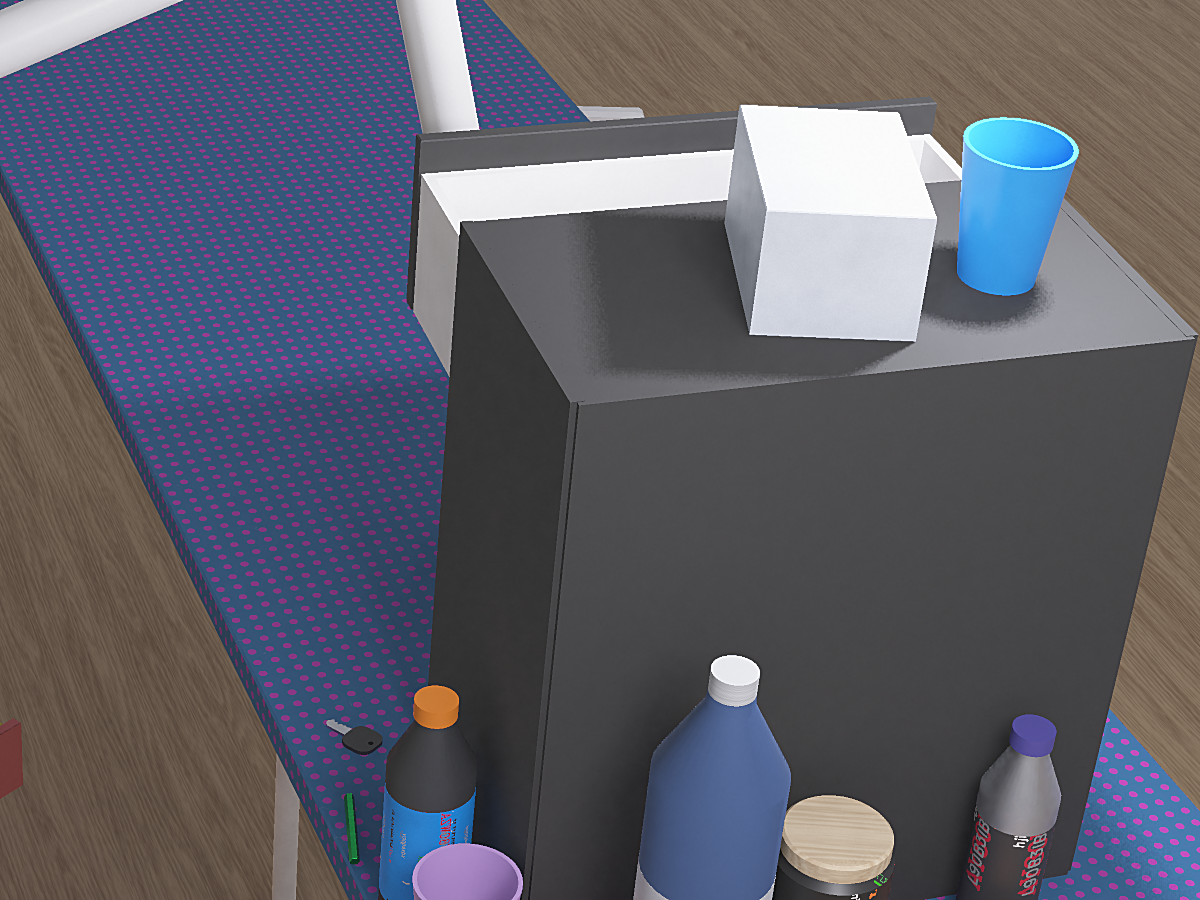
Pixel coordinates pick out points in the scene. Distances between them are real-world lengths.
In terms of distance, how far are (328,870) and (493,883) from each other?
1.486m

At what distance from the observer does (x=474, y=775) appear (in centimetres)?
186.4

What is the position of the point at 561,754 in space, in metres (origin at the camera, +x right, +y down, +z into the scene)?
(-0.025, 0.197, 1.792)

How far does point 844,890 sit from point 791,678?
0.143 metres

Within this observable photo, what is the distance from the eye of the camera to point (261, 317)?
8.502 feet

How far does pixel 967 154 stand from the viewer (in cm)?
176.6

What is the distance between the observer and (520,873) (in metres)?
1.830

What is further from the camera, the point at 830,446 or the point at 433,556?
the point at 433,556

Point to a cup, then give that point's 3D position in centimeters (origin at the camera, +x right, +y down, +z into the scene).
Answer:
(1010, 201), at (26.1, -15.8, 175.8)

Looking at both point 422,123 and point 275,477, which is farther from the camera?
point 275,477

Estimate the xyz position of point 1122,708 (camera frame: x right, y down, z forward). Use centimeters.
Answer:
(70.2, 34.7, 371.2)

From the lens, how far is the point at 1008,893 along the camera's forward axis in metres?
1.918

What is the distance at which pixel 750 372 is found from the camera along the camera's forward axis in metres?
1.693

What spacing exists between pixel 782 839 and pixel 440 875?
0.764ft

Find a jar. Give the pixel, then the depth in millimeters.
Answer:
[834, 852], 1790 millimeters

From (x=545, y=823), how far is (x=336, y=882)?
151.5 centimetres

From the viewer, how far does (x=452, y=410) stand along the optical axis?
1888 millimetres

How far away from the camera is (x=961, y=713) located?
6.216ft

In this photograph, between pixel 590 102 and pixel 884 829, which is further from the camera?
pixel 590 102
